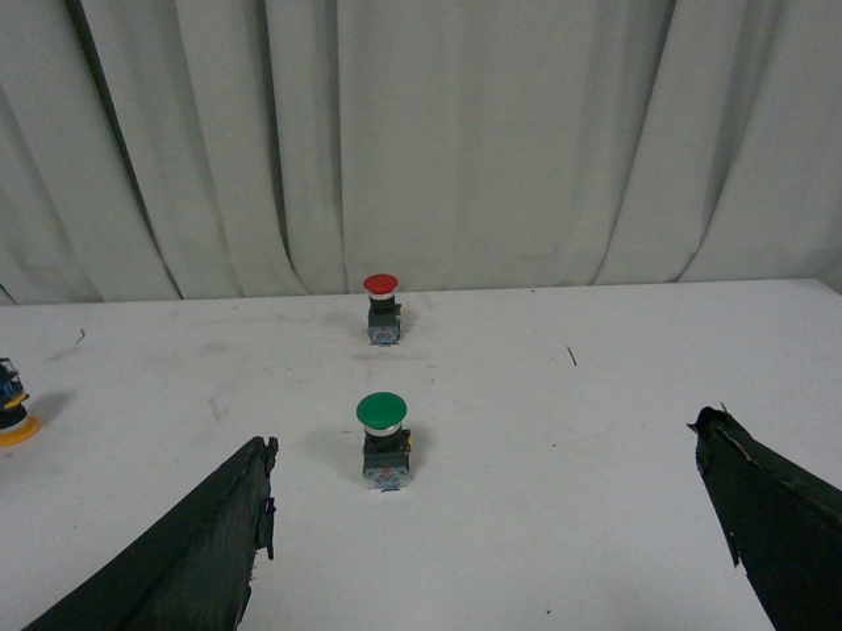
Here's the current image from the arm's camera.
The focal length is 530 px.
What width must the gripper clear to close on the green button at pixel <382, 410>? (Unit: centimeters)
3.7

